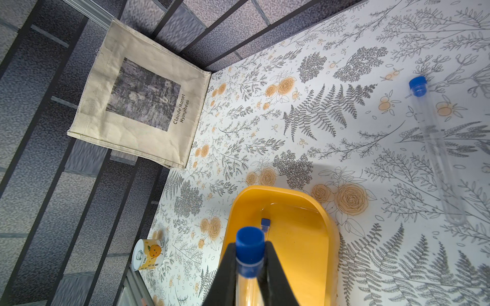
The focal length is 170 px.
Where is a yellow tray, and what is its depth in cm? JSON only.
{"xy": [303, 237], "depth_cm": 25.6}
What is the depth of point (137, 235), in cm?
65.2
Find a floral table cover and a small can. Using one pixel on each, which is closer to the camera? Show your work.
Floral table cover: pixel (308, 120), depth ~ 31.4 cm
Small can: pixel (148, 252), depth ~ 47.3 cm
Depths: 31.4 < 47.3
Answer: floral table cover
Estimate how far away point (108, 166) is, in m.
0.582
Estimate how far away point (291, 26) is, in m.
0.427
